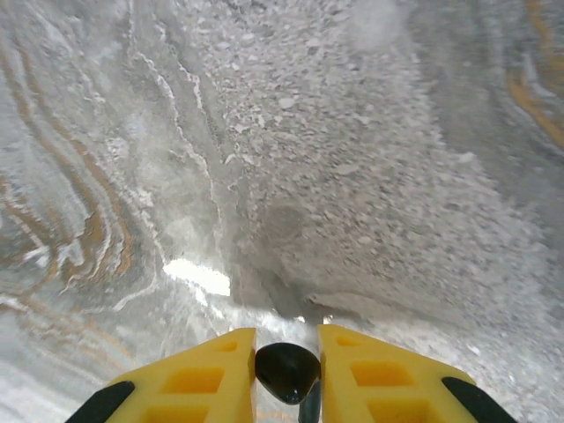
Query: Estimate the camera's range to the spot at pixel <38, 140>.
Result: about 97 millimetres
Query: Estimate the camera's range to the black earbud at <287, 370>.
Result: about 85 millimetres
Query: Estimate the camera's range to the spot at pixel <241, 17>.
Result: about 82 millimetres
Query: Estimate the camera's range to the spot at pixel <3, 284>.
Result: about 114 millimetres
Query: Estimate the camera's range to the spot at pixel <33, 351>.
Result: about 121 millimetres
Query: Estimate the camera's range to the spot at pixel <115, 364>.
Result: about 118 millimetres
